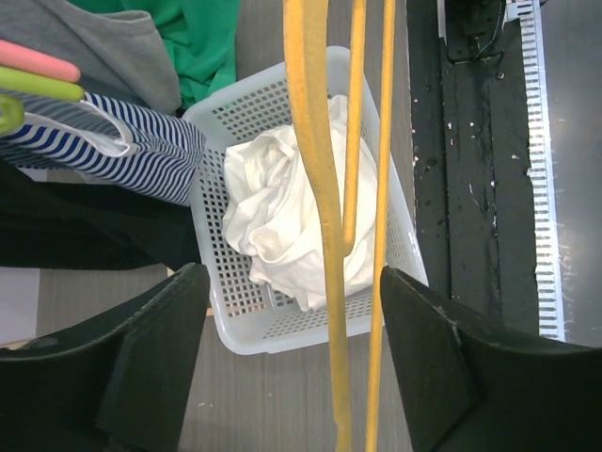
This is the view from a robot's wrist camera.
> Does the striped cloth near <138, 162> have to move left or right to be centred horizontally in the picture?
right
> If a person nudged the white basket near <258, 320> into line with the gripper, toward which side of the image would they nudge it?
right
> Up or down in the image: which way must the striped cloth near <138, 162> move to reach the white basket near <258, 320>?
down
